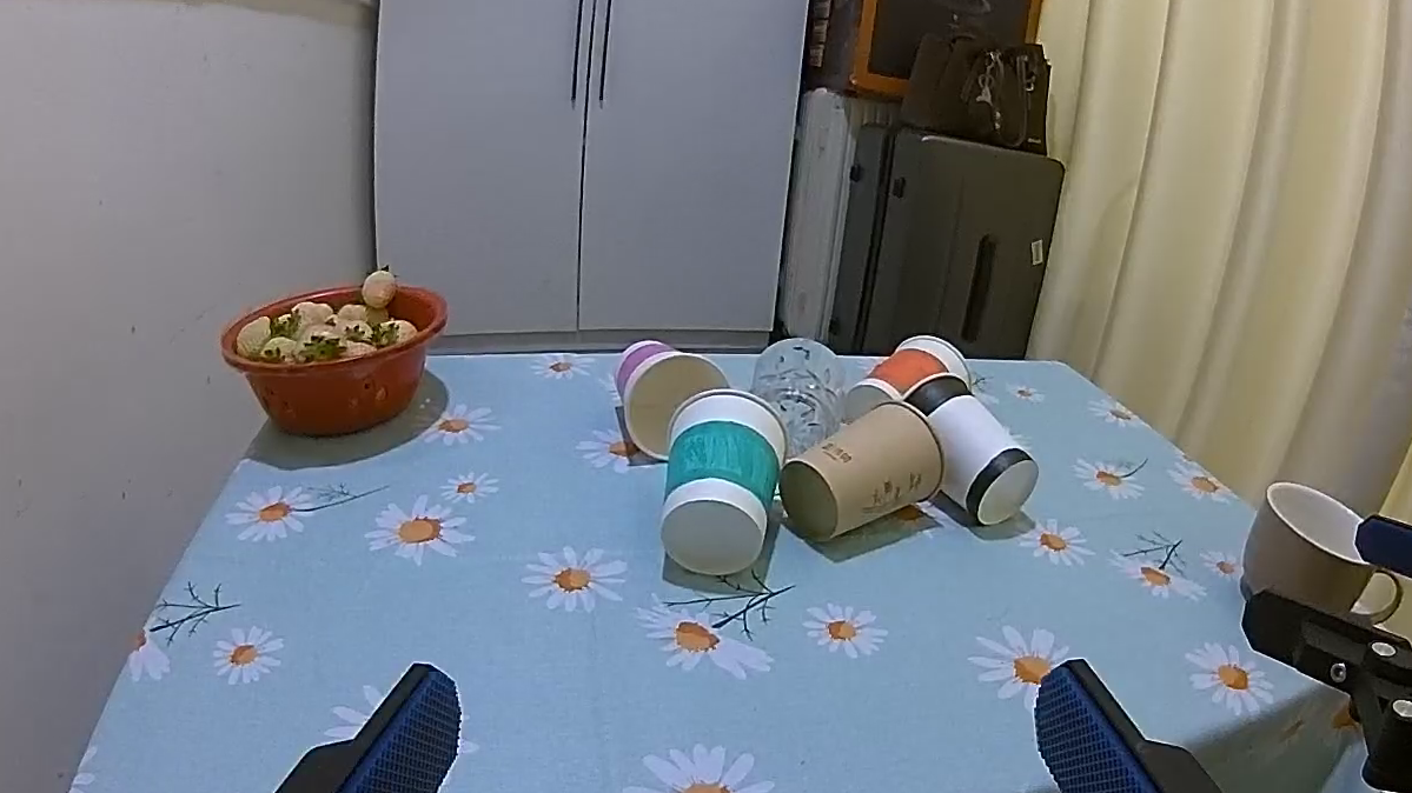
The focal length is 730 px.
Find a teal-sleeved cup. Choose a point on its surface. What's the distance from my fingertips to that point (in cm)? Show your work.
Where the fingertips would meet: pixel (751, 659), depth ~ 13.1 cm
Teal-sleeved cup: pixel (726, 439), depth ~ 40.1 cm
Forward = object depth - fingertip depth = 40.1 - 13.1 = 27.0 cm
Right of the fingertips ~ -1.5 cm
Down from the fingertips ~ -5.1 cm
Distance = sqrt(forward**2 + right**2 + down**2) = sqrt(27.0**2 + (-1.5)**2 + (-5.1)**2) = 27.5 cm
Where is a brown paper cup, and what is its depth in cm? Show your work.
Pixel: (876, 465)
Opposite edges: (841, 430), (878, 517)
Size in the image = sqrt((878 - 841)**2 + (517 - 430)**2) = 95 px
True size ~ 5.6 cm
Distance from the camera = focal length * true size / size in the image = 730 * 5.6 / 95 = 43.0 cm
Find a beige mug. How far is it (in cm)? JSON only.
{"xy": [1301, 545], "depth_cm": 35.8}
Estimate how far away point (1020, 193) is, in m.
1.300
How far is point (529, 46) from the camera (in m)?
1.392
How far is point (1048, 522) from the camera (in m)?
0.479
